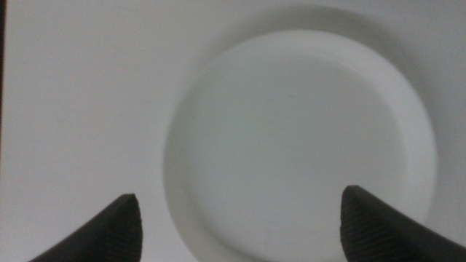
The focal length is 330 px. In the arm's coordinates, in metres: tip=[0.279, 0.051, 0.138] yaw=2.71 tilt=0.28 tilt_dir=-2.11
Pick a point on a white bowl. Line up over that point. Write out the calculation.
White bowl: at (298, 145)
Spot straight below the gripper: (236, 155)
Error right in the image ≈ 0.045 m
Error up in the image ≈ 0.004 m
Image right, in the arm's axes = (cos(yaw), sin(yaw)) = (cos(2.71), sin(2.71)) = (-0.908, 0.418)
Image up, in the arm's axes = (-sin(yaw), cos(yaw)) = (-0.418, -0.908)
Move = error right × image right + error up × image up = 0.045 × (-0.908, 0.418) + 0.004 × (-0.418, -0.908) = (-0.043, 0.015) m
Goal = tip + move = (0.279, 0.051) + (-0.043, 0.015) = (0.236, 0.066) m
Distance to move = √((-0.043)² + 0.015²) = 0.046 m
Lined up before the move (within 0.02 m)? 0.046 ≥ 0.02, so no
